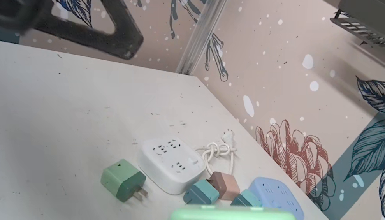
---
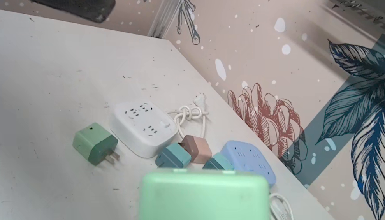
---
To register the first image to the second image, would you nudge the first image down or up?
up

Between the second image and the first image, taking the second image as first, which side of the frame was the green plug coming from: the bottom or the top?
the top

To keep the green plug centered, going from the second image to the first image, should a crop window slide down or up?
down

